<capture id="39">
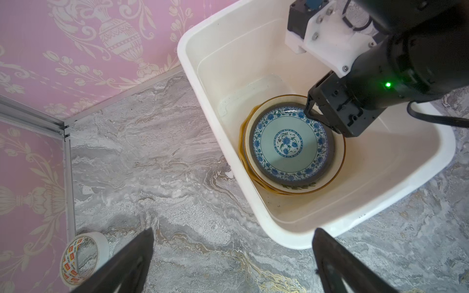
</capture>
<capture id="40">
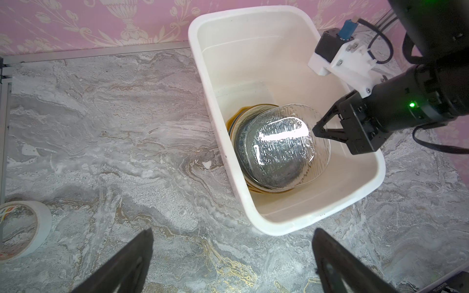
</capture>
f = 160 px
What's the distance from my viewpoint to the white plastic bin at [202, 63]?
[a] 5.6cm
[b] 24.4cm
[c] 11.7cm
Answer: [b] 24.4cm
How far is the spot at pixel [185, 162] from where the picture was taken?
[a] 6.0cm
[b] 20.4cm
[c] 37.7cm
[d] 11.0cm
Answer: [c] 37.7cm
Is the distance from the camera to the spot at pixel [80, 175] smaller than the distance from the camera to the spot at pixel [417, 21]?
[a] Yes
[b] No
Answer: [b] No
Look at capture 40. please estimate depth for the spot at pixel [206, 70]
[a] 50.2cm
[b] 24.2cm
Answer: [b] 24.2cm
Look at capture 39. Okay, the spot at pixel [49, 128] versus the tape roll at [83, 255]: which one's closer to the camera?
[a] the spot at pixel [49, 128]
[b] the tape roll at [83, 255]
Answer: [b] the tape roll at [83, 255]
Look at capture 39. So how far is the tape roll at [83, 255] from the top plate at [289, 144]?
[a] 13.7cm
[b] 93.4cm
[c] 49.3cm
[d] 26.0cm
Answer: [c] 49.3cm
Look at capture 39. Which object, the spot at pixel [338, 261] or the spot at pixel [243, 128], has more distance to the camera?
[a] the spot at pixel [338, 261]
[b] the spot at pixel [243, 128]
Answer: [b] the spot at pixel [243, 128]
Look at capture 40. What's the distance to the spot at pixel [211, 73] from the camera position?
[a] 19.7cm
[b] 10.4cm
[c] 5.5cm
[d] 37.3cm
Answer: [d] 37.3cm
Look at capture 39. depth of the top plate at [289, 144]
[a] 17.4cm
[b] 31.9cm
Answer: [b] 31.9cm
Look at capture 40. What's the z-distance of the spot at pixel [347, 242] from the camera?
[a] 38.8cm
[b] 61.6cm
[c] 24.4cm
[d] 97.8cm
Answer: [a] 38.8cm
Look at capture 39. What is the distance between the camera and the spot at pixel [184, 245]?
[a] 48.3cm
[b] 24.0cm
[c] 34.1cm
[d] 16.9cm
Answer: [c] 34.1cm
